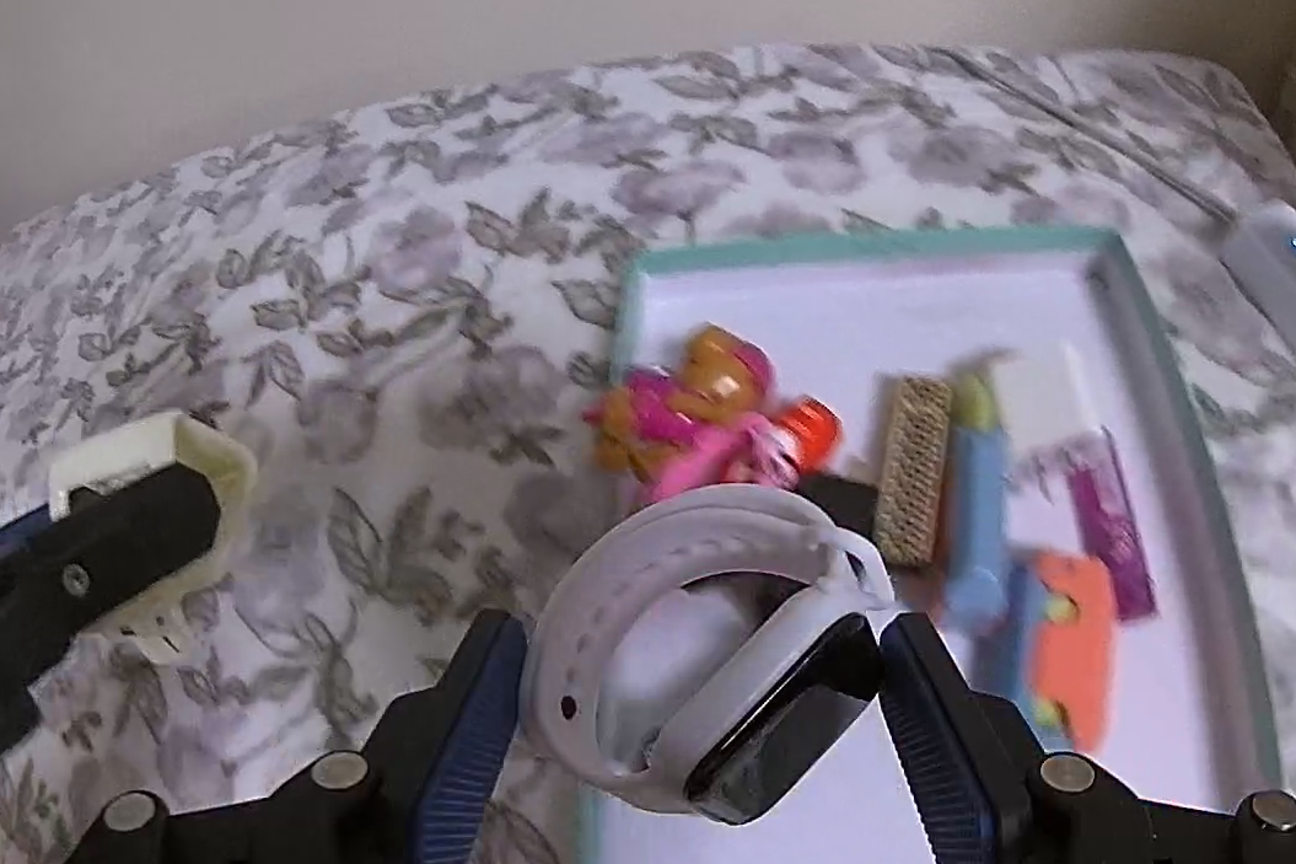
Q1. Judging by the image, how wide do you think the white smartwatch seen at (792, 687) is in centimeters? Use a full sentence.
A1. Measured across, the white smartwatch seen at (792, 687) comes to 5.2 centimetres.

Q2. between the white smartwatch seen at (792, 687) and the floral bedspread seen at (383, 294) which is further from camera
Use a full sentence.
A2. Of the white smartwatch seen at (792, 687) and the floral bedspread seen at (383, 294), the more distant from the viewpoint is the floral bedspread.

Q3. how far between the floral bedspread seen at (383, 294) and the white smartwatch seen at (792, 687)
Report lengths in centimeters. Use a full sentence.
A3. Going straight from the floral bedspread seen at (383, 294) to the white smartwatch seen at (792, 687) covers 37.0 centimetres.

